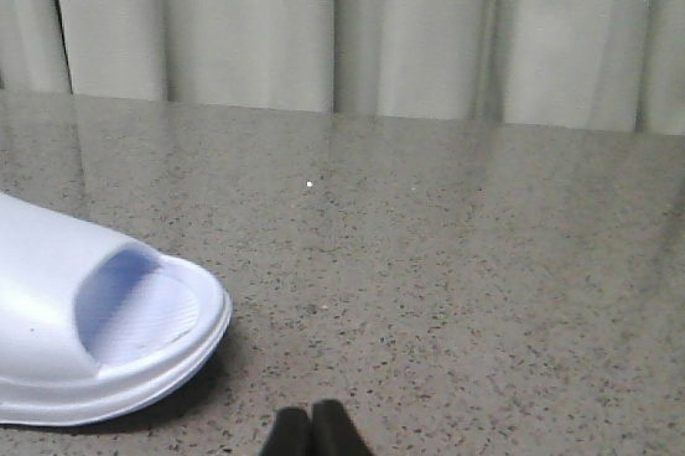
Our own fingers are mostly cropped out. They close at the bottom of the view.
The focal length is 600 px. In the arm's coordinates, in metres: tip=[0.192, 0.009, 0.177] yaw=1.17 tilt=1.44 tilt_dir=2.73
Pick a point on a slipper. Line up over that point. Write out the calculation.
Slipper: at (52, 321)
Where the gripper would land: below the image
Error right in the image ≈ -0.083 m
Error up in the image ≈ 0.084 m
Image right, in the arm's axes = (cos(yaw), sin(yaw)) = (cos(1.17), sin(1.17)) = (0.390, 0.921)
Image up, in the arm's axes = (-sin(yaw), cos(yaw)) = (-0.921, 0.390)
Move = error right × image right + error up × image up = -0.083 × (0.390, 0.921) + 0.084 × (-0.921, 0.390) = (-0.110, -0.044) m
New position = tip + move = (0.192, 0.009) + (-0.110, -0.044) = (0.082, -0.035) m
Length of the move = √((-0.110)² + (-0.044)²) = 0.118 m
Lined up to begin with (within 0.02 m)? 0.118 ≥ 0.02, so no
